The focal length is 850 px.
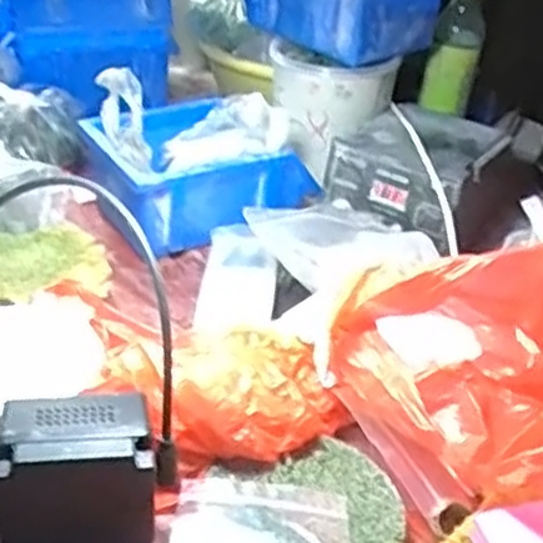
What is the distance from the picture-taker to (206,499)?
0.457 m

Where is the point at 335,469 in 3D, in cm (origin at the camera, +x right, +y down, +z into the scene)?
(3.6, 11.3, 48.5)

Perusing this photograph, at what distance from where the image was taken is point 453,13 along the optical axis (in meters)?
0.835

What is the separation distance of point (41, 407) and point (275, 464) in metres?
0.136

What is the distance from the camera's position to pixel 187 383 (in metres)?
0.462

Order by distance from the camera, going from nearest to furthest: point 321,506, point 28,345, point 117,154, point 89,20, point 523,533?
point 523,533 → point 321,506 → point 28,345 → point 117,154 → point 89,20

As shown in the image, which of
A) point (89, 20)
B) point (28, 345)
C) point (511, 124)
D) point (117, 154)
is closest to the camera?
point (28, 345)

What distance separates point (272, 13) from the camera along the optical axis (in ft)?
2.605

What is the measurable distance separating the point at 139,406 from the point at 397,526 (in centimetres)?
15.1

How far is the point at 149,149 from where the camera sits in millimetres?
709

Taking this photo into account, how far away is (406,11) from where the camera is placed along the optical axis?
29.25 inches

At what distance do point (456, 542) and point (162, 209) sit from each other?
346mm

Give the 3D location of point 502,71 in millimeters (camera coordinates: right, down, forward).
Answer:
(449, -389, 1683)

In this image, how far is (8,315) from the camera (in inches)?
20.36

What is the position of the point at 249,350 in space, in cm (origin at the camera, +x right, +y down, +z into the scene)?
(-1.4, 4.9, 53.1)

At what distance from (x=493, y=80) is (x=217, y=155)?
1.132 m

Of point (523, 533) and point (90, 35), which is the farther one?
point (90, 35)

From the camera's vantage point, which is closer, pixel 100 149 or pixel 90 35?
pixel 100 149

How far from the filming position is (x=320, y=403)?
1.706 ft

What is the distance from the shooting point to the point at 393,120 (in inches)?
29.80

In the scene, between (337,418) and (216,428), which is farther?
(337,418)

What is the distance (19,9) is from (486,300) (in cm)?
58.4

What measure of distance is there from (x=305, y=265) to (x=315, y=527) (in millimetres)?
204
